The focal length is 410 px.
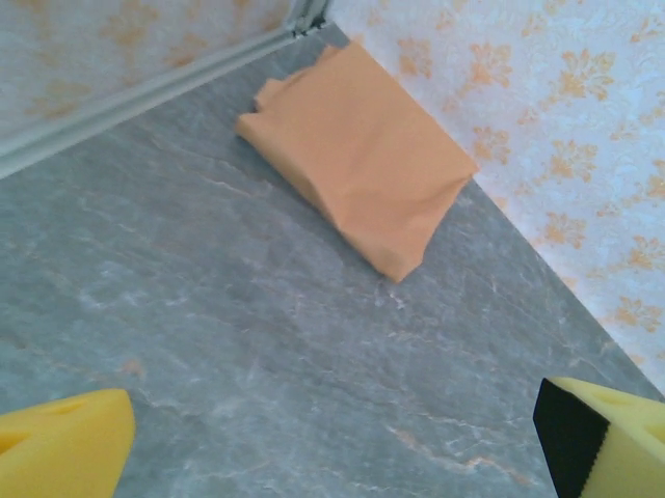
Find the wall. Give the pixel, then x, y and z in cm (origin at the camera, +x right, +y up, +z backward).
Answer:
(540, 104), at (23.2, 15.9, -44.1)

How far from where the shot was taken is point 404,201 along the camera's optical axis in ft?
1.395

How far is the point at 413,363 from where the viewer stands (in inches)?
15.54

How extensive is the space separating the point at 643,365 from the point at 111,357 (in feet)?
2.065

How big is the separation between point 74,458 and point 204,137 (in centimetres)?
35.1

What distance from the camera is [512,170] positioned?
0.505 metres

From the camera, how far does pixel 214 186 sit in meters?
0.372

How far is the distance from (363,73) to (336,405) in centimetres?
35.5

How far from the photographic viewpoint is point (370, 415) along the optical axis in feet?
1.177

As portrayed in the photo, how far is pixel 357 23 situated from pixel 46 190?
410mm

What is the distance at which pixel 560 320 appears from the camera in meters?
0.504

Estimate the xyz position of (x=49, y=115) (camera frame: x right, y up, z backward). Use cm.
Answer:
(-23.0, 11.1, -33.4)

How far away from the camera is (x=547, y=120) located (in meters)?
0.447

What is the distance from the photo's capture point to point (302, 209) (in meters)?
0.403

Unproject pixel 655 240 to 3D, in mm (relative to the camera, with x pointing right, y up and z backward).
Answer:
(363, 11, -448)

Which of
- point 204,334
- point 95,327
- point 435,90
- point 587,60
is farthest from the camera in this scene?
point 435,90

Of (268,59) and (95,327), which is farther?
(268,59)

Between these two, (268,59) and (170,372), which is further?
(268,59)
